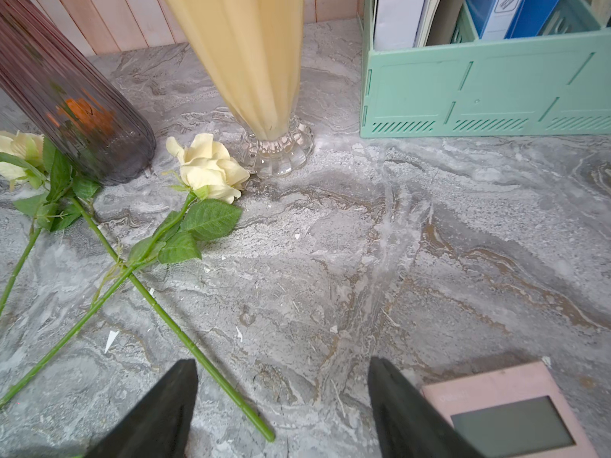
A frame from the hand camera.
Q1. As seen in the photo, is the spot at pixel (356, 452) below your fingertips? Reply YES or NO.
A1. YES.

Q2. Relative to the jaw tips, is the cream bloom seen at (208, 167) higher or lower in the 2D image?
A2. Higher.

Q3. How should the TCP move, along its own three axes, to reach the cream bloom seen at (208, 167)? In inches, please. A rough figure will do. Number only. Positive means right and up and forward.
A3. -3, 1, 7

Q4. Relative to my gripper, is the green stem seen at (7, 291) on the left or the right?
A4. left

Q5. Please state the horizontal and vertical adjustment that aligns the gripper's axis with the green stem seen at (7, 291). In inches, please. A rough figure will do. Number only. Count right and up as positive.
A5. -12, -4

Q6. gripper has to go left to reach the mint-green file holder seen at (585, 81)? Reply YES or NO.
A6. NO.

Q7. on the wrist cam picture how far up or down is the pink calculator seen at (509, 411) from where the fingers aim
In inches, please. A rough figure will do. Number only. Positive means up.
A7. -3

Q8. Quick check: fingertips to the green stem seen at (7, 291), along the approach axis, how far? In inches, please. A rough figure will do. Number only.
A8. 6

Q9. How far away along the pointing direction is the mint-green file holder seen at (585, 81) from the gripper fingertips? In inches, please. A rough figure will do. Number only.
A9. 7

